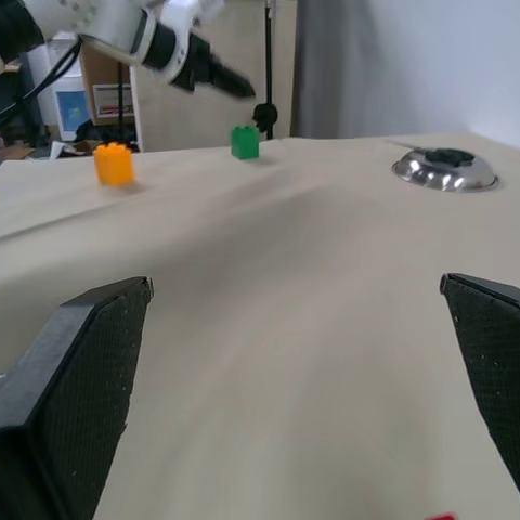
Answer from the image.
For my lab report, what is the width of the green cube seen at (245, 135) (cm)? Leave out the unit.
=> 3.9
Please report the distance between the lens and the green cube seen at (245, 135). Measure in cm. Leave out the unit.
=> 61.7
